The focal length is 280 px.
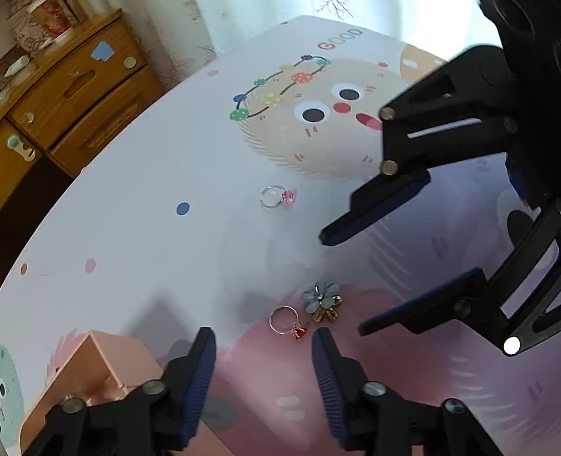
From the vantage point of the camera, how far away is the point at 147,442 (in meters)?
0.046

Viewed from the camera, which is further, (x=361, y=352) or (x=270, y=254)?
(x=270, y=254)

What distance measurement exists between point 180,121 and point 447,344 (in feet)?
0.894

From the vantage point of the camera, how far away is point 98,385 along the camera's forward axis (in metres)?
0.132

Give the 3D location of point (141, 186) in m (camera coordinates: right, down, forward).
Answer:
(-0.112, -0.036, 0.207)

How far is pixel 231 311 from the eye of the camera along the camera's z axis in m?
0.153

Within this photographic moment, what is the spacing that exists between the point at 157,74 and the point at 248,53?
1.627 feet

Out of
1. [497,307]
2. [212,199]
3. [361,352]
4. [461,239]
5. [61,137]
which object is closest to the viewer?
[497,307]

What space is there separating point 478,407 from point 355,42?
1.205 feet

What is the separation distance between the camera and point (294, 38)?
29.0 centimetres

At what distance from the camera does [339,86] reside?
232 millimetres

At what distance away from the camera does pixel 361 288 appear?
0.151 m

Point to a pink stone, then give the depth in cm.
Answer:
(277,195), 18.4 cm

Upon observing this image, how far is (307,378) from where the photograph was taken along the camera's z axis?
132 mm

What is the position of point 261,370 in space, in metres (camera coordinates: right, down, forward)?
(-0.009, 0.076, 0.136)

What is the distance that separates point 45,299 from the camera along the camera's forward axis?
17.4cm

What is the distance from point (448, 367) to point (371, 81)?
0.243 metres

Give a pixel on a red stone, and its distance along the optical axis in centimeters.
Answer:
[285,322], 14.7 centimeters

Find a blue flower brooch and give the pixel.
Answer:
[320, 299]

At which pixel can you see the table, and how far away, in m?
(152, 230), 0.186 m

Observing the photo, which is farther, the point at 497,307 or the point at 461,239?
the point at 461,239
